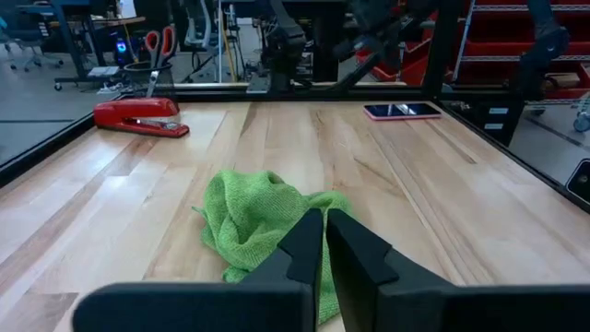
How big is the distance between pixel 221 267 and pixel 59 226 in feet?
0.613

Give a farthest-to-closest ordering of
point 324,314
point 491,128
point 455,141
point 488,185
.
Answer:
point 491,128
point 455,141
point 488,185
point 324,314

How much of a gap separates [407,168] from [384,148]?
5.9 cm

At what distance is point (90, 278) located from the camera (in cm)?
25.4

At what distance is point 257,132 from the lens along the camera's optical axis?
1.668 feet

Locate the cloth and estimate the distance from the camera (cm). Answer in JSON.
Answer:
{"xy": [253, 217], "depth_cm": 27.3}

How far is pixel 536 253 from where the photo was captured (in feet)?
0.925

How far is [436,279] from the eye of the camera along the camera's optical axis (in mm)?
59

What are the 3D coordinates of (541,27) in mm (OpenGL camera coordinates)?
(561, 326, -678)

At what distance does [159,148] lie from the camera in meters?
0.453

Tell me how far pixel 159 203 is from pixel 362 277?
32.6 cm

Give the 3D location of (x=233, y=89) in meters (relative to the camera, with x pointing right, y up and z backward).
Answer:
(-0.150, 0.186, -0.700)

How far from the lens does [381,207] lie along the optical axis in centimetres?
33.9

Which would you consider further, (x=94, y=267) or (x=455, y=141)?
(x=455, y=141)

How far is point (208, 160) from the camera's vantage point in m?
0.427

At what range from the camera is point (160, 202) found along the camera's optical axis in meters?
0.342

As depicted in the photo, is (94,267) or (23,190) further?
(23,190)

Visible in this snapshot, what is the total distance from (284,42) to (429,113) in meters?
0.339
